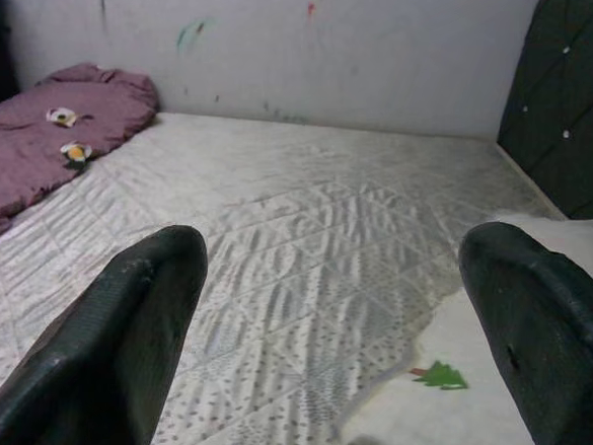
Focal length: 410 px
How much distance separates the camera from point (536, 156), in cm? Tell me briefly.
The range from the camera to point (536, 156) is 111.6 cm.

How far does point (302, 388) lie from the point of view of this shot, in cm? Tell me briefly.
Point (302, 388) sits 53.5 cm from the camera.

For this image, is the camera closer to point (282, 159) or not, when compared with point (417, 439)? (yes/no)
No

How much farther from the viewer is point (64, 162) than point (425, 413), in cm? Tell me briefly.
Taking point (425, 413) as the reference, point (64, 162) is farther away by 69.3 cm.

